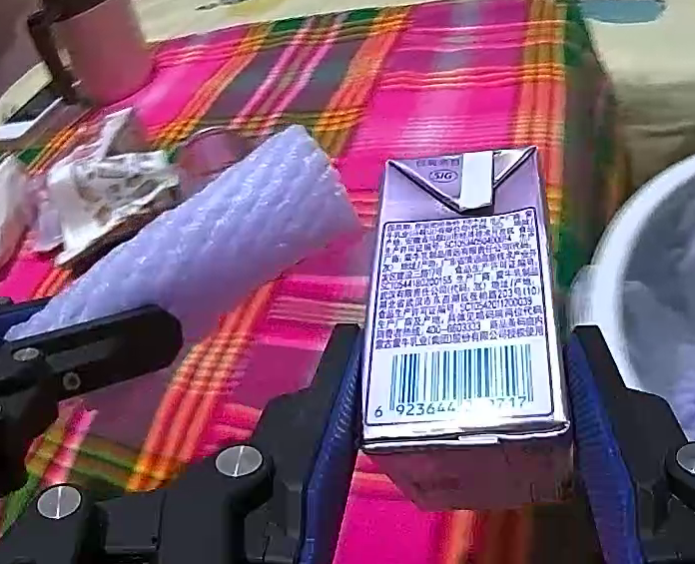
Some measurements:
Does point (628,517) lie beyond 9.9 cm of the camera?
no
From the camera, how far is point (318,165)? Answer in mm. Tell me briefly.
In camera coordinates, point (318,165) has a depth of 170 mm.
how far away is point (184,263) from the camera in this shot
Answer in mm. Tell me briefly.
The distance from the camera to point (184,263) is 165 mm.
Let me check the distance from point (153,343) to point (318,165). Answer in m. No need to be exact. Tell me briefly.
Between point (153,343) and point (318,165), the distance is 0.07 m.
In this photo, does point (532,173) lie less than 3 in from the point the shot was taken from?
no
